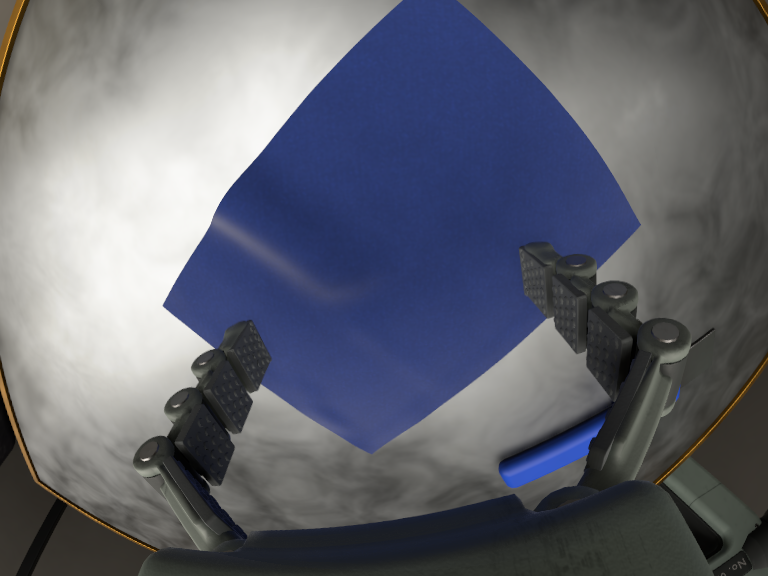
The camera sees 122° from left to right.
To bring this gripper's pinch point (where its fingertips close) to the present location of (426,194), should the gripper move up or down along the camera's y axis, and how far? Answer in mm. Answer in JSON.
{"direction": "up", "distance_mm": 53}

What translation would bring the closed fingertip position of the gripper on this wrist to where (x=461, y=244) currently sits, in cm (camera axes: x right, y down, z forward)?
(3.8, -3.0, 3.1)

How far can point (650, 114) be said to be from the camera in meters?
0.15

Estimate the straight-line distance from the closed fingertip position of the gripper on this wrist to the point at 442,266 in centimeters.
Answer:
5.0

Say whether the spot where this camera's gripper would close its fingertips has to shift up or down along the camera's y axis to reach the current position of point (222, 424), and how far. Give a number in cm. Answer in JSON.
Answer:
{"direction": "down", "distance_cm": 4.2}

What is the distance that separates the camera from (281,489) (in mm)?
271

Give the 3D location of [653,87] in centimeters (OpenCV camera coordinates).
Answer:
(15.2, -11.3, 14.1)

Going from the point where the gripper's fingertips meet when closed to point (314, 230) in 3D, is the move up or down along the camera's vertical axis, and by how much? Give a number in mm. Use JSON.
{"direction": "up", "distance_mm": 35}

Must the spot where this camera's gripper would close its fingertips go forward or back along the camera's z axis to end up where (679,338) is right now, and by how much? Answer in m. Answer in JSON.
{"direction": "back", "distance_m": 0.084}

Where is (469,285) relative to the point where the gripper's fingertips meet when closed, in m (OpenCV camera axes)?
(0.045, -0.009, 0.041)

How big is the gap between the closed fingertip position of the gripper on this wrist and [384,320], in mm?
50

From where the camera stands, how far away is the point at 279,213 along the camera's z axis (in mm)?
162

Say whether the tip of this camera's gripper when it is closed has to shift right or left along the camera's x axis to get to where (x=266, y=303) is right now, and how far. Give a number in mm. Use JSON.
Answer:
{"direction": "left", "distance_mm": 66}

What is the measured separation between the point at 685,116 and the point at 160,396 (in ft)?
1.32

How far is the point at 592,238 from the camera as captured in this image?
18.0cm

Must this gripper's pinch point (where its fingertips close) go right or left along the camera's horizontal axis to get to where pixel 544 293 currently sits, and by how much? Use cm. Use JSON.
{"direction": "right", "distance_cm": 5.7}

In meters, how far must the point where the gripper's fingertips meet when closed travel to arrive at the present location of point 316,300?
0.06

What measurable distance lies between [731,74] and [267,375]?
1.229 feet

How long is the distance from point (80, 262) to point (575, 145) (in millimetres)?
304

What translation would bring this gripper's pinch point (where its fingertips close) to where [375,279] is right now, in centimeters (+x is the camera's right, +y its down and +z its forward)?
(-0.6, -1.2, 3.7)
